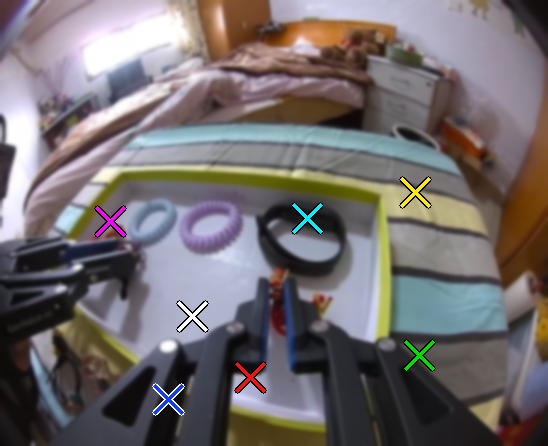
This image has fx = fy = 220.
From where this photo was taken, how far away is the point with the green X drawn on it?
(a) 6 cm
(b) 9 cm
(b)
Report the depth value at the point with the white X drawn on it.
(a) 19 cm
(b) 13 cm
(b)
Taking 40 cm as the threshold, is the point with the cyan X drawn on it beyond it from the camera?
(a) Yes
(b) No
(b)
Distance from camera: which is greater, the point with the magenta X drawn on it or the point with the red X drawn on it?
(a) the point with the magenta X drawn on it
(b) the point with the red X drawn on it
(a)
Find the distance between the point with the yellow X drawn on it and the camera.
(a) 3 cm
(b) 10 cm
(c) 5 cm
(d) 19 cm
(d)
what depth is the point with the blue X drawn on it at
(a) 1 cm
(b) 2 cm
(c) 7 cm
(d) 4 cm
(d)
